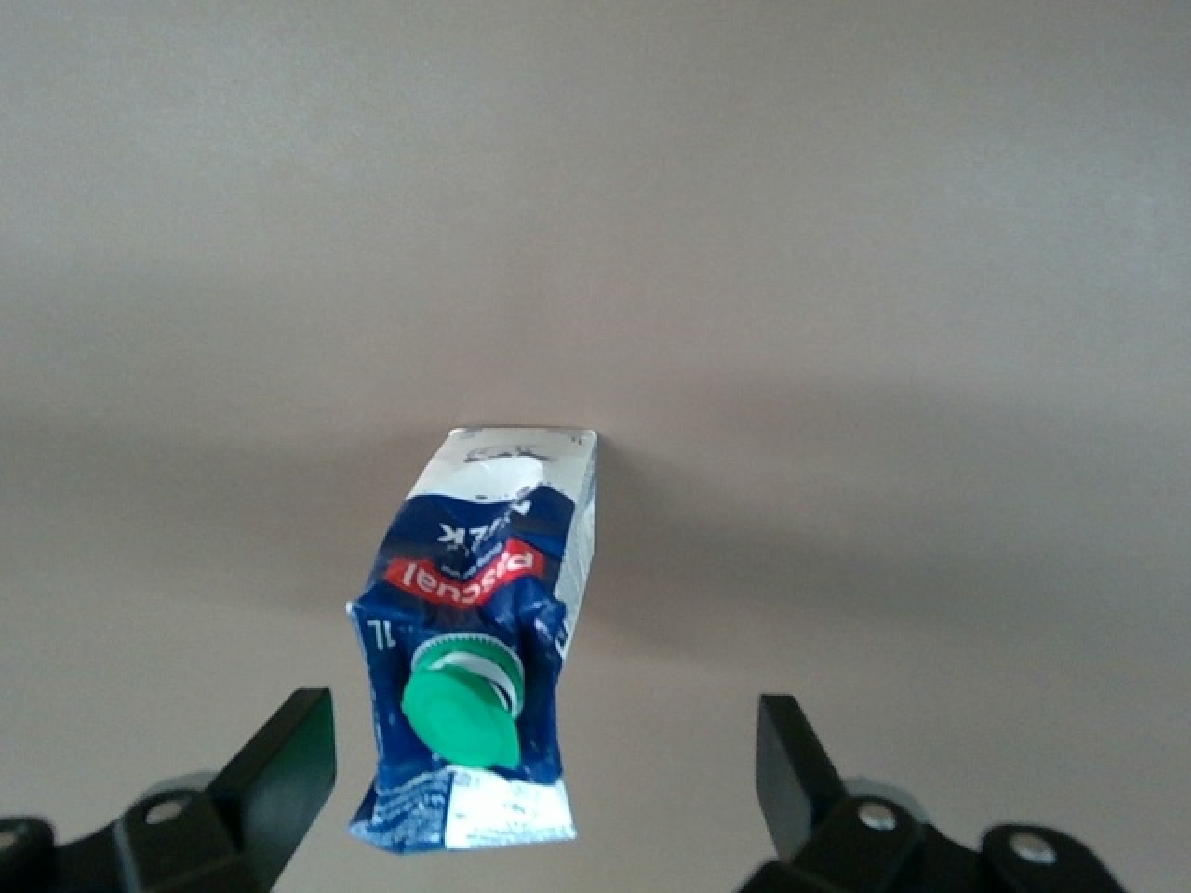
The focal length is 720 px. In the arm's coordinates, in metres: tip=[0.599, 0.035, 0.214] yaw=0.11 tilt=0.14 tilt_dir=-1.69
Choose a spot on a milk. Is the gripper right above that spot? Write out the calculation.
Milk: pixel (481, 650)
Spot straight below the gripper: (563, 634)
Error right in the picture ≈ -0.021 m
Error up in the picture ≈ 0.001 m
Picture right, in the arm's axes = (cos(yaw), sin(yaw)) = (cos(0.11), sin(0.11)) = (0.994, 0.110)
Picture up, in the arm's axes = (-sin(yaw), cos(yaw)) = (-0.110, 0.994)
Move = error right × picture right + error up × picture up = -0.021 × (0.994, 0.110) + 0.001 × (-0.110, 0.994) = (-0.021, -0.001) m
New position = tip + move = (0.599, 0.035) + (-0.021, -0.001) = (0.578, 0.034) m
Distance to move = √((-0.021)² + (-0.001)²) = 0.021 m
Lined up (within 0.02 m)? 0.021 ≥ 0.02, so no
